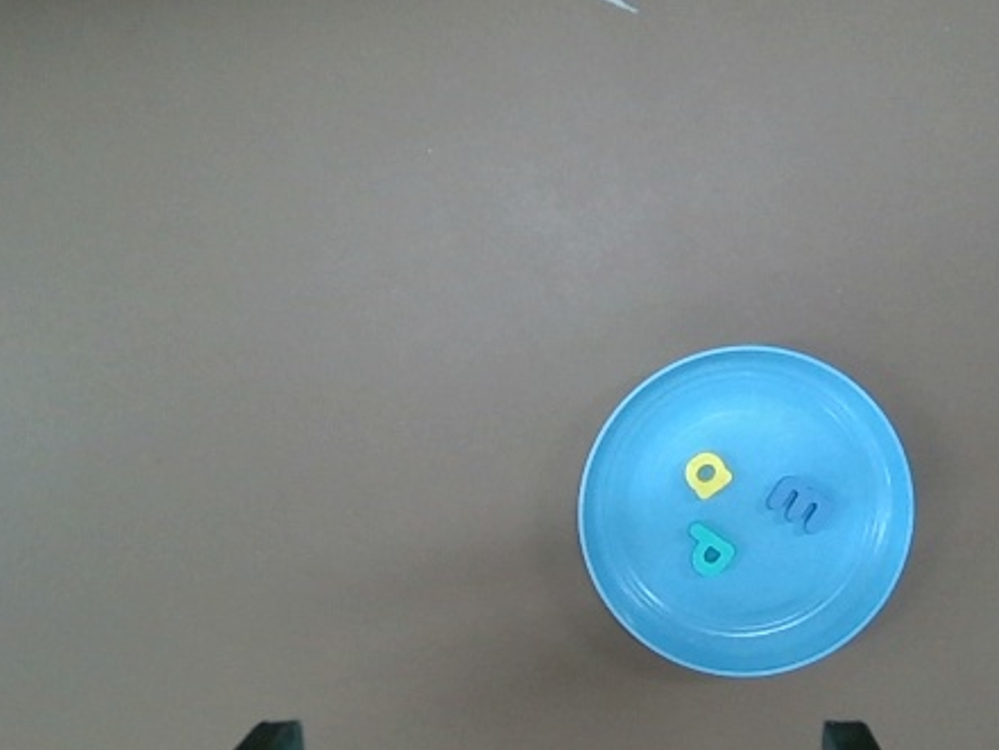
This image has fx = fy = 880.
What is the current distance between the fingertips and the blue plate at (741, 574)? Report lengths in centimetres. Approx. 38.2 centimeters.
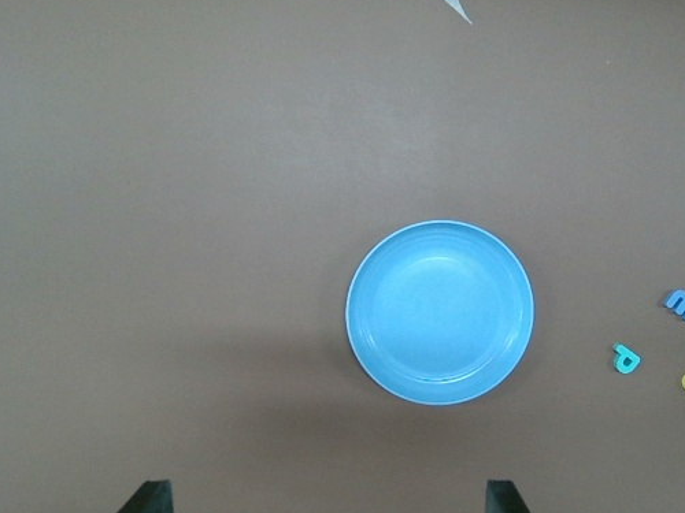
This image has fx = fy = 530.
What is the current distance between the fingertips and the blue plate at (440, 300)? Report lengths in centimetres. Approx. 42.5 centimeters.
